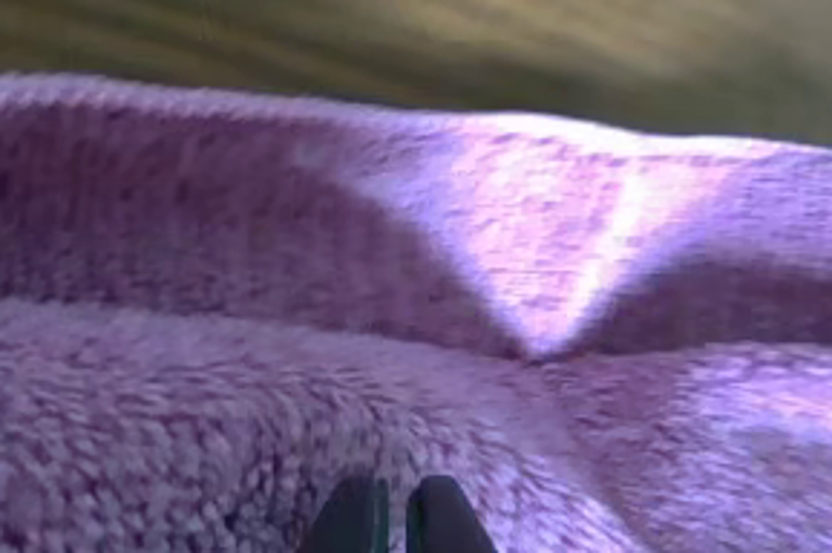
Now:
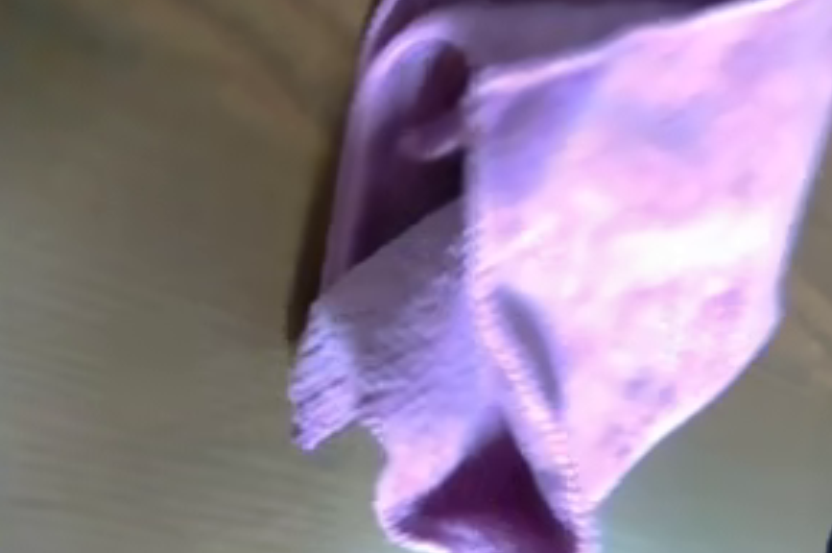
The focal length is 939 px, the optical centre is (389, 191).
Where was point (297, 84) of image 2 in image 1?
out of view
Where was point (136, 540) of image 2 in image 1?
out of view
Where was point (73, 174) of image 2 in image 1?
out of view
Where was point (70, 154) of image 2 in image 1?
out of view
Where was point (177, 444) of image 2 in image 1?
out of view
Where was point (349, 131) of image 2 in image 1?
out of view
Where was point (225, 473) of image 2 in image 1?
out of view
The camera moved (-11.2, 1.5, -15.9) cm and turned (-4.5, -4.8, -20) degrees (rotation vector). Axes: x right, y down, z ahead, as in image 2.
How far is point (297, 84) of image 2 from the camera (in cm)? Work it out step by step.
In image 1: out of view, so can't triangulate
Estimated depth ≈ 21.0 cm
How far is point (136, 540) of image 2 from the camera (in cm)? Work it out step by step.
In image 1: out of view, so can't triangulate
Estimated depth ≈ 22.8 cm
